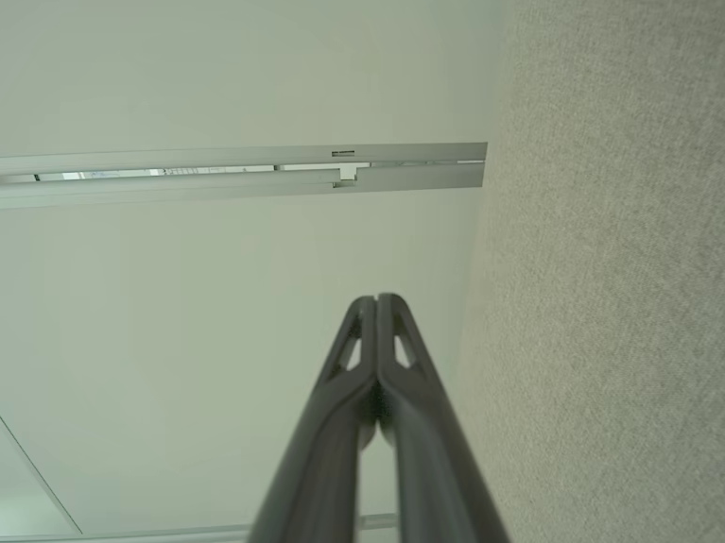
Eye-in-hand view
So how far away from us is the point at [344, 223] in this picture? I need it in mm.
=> 563 mm
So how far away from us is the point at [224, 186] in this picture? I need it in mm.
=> 518 mm
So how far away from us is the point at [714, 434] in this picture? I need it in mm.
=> 163 mm
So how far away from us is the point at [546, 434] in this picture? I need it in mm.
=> 303 mm
